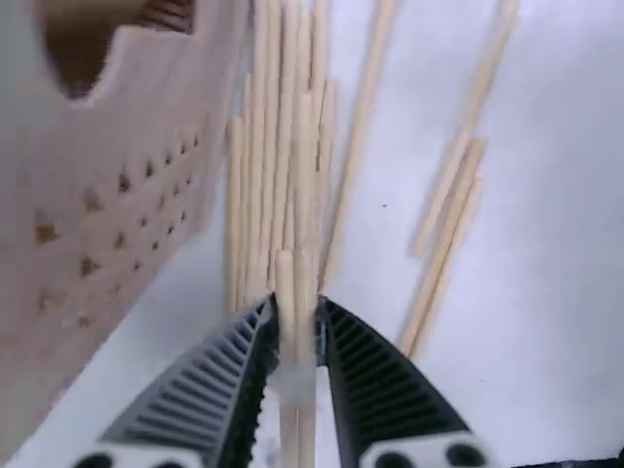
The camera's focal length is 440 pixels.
Does point (470, 163) lie farther from the camera than point (231, 344)? Reply YES or NO. YES
Does point (511, 123) lie farther from the camera than point (359, 296)? Reply YES or NO. NO
Does point (131, 430) lie farther from the camera than point (515, 80)? Reply YES or NO. NO
